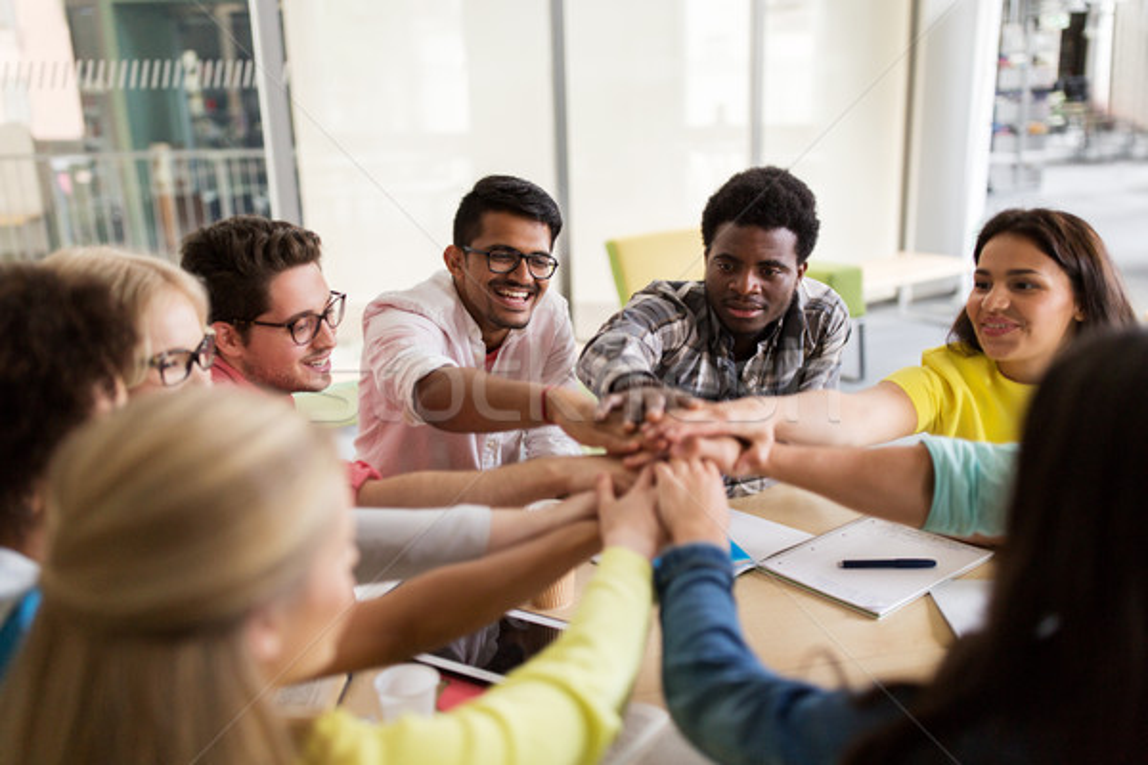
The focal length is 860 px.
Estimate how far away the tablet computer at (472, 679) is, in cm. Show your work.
Edges: (442, 682), (566, 621)
True span across the view ≈ 17.6 cm
Span in the image = √((566 − 442)² + (682 − 621)²) = 138 px
Distance = focal length × true span / span in the image = 860 × 17.6 / 138 = 109.7 cm
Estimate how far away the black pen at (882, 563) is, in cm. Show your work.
Edges: (839, 563), (936, 563)
True span across the view ≈ 15.4 cm
Span in the image = 936 − 839 = 97 px
Distance = focal length × true span / span in the image = 860 × 15.4 / 97 = 136.5 cm
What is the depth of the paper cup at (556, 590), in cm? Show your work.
Edges: (531, 608), (575, 573)
True span across the view ≈ 8.2 cm
Span in the image = √((575 − 531)² + (608 − 573)²) = 56 px
Distance = focal length × true span / span in the image = 860 × 8.2 / 56 = 125.9 cm
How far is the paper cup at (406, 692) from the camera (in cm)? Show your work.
Edges: (373, 683), (440, 683)
True span across the view ≈ 7.6 cm
Span in the image = 440 − 373 = 67 px
Distance = focal length × true span / span in the image = 860 × 7.6 / 67 = 97.6 cm
